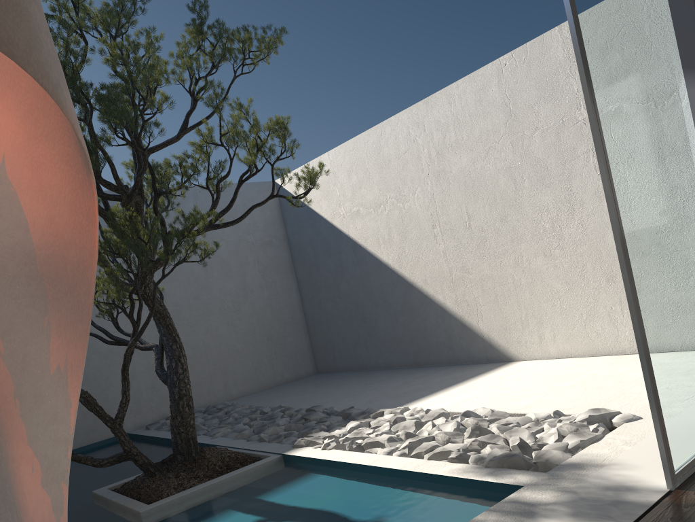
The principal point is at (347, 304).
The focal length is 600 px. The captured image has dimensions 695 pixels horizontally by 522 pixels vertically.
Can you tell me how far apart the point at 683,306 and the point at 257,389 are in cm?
601

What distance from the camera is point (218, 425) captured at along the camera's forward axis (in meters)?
5.66

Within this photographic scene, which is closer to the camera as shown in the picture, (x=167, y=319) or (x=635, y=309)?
(x=635, y=309)

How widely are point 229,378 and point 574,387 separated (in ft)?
15.1

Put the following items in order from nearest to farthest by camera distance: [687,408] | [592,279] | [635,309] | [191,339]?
1. [635,309]
2. [687,408]
3. [592,279]
4. [191,339]

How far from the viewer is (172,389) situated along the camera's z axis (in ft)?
13.4

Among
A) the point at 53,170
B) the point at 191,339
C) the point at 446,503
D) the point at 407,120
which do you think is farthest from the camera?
the point at 191,339

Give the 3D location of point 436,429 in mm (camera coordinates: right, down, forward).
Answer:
(553, 780, 3745)

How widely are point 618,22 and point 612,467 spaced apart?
1.86 metres

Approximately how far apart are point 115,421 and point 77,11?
238 cm

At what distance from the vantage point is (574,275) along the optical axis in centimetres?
519

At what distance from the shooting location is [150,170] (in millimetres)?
3682

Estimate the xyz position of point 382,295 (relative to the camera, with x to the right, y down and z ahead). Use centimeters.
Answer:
(41, -11, 711)

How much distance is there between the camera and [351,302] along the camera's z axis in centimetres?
757

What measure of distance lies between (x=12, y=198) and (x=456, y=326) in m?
6.15

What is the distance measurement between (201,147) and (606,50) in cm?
217

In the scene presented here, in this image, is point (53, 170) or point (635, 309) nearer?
point (53, 170)

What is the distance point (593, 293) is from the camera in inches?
200

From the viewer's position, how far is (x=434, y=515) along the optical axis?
2.62 meters

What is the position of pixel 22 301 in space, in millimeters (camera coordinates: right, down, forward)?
(-174, -2, 321)

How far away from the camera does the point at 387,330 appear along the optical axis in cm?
715

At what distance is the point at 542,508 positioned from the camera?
91.6 inches

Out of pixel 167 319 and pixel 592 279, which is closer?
pixel 167 319
